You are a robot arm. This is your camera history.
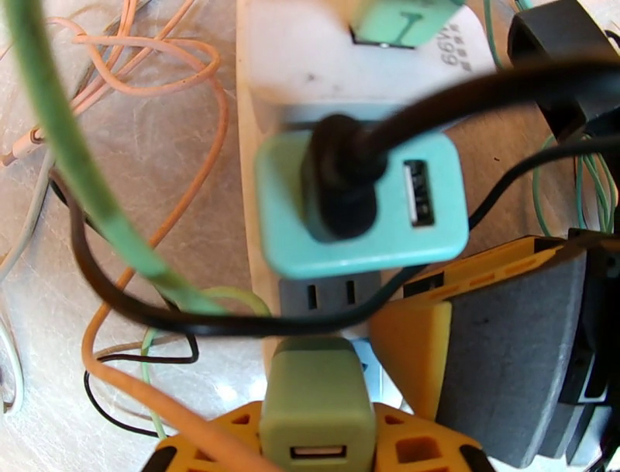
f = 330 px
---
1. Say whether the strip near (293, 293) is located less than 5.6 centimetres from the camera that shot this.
no
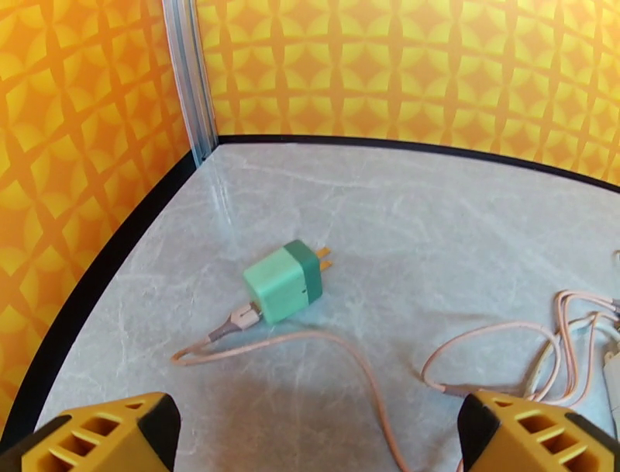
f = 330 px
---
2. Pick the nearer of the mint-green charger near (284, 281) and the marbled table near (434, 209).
mint-green charger
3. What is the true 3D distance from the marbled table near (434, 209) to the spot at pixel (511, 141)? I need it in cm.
21.0
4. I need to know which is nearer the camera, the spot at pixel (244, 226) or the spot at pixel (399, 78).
spot at pixel (244, 226)
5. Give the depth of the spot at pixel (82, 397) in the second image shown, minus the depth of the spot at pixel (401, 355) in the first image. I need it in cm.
8.3
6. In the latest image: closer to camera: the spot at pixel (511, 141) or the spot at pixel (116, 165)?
spot at pixel (116, 165)
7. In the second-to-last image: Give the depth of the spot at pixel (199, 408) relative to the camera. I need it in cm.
13.4
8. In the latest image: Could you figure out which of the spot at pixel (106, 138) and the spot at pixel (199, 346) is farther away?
spot at pixel (106, 138)
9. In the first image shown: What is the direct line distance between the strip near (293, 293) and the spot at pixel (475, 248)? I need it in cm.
9.4
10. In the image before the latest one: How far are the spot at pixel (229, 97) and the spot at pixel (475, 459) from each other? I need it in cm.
14.6
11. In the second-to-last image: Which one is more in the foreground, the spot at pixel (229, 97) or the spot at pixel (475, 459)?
spot at pixel (475, 459)
